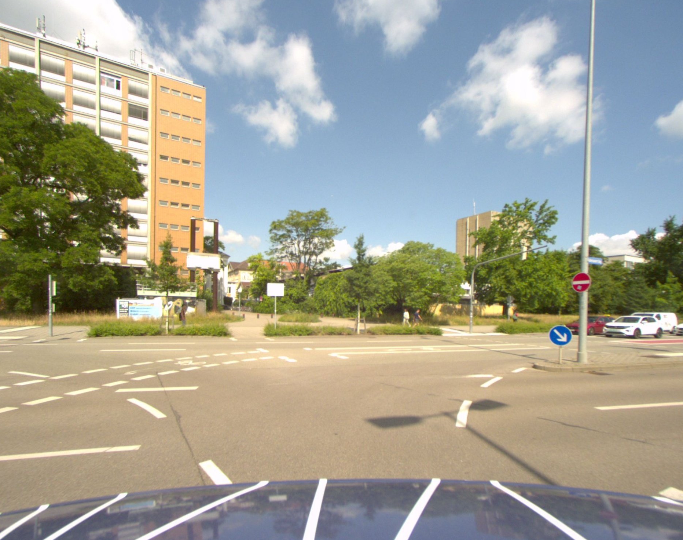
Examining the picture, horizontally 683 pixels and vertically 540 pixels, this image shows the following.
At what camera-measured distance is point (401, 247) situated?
34.0 m

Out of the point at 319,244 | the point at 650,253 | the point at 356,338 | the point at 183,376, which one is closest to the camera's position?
the point at 183,376

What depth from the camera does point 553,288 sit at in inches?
1408

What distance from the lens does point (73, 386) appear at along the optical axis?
681 centimetres

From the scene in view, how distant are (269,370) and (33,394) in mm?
5137

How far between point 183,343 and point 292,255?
3975cm

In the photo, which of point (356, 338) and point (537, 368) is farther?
point (356, 338)

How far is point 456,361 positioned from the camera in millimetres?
11018

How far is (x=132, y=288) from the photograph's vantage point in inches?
1305

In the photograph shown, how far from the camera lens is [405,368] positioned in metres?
9.25

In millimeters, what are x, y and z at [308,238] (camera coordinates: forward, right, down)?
(58806, -5927, -5302)

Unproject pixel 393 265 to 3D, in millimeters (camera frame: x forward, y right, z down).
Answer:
(32153, 4801, -293)

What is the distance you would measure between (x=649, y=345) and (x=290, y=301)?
141 feet

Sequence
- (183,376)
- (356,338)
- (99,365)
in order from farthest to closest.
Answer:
(356,338) → (99,365) → (183,376)

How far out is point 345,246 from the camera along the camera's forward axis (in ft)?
171

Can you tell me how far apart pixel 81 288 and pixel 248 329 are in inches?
576

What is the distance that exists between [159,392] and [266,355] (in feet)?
20.1

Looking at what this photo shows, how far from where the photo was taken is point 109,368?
8994 mm

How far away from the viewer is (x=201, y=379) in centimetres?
781

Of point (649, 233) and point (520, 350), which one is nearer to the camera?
point (520, 350)

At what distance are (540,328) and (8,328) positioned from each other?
128 ft

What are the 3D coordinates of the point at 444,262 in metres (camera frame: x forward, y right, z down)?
(29.63, 8.75, -0.49)

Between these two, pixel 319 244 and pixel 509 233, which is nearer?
pixel 509 233
